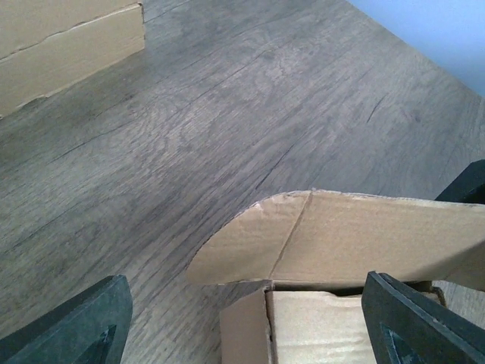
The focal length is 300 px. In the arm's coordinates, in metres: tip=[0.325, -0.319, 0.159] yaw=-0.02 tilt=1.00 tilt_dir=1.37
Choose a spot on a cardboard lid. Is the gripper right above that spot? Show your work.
Cardboard lid: pixel (326, 238)
Going straight down, the gripper lands at: (194, 330)
Offset right in the image ≈ 0.035 m
Offset up in the image ≈ 0.024 m
Image right, in the arm's axes = (cos(yaw), sin(yaw)) = (cos(-0.02), sin(-0.02)) = (1.000, -0.020)
Image up, in the arm's axes = (-sin(yaw), cos(yaw)) = (0.020, 1.000)
Move = offset right × image right + offset up × image up = 0.035 × (1.000, -0.020) + 0.024 × (0.020, 1.000) = (0.035, 0.023) m
New position = tip + move = (0.325, -0.319) + (0.035, 0.023) = (0.360, -0.296) m
Distance to move = √(0.035² + 0.023²) = 0.042 m
Lined up (within 0.02 m)? 0.042 ≥ 0.02, so no
